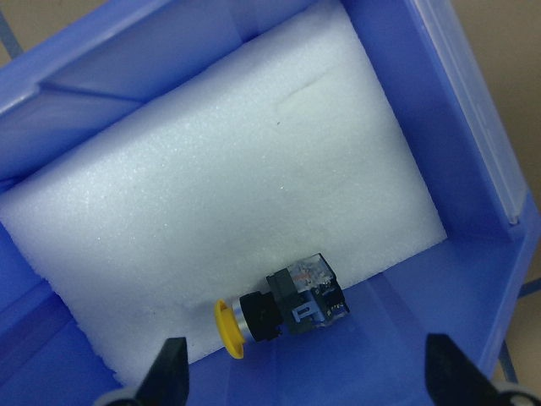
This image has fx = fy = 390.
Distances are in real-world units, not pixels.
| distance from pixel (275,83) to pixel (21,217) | 182 mm |
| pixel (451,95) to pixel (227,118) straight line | 126 mm |
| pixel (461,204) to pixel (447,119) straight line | 55 mm |
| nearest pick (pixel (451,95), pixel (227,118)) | pixel (451,95) |
